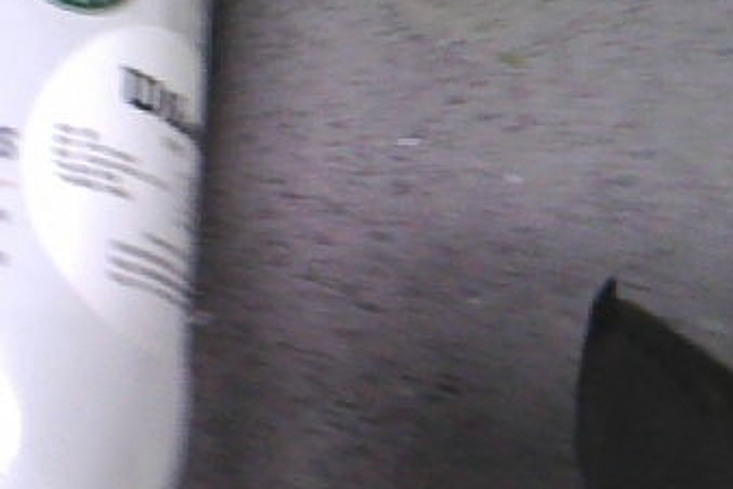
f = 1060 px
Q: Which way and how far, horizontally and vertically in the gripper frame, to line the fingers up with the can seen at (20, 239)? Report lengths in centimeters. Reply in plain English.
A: You'd move 4.1 centimetres to the left and 2.3 centimetres down.
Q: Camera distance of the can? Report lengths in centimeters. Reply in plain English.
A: The can sits about 19.9 centimetres away.
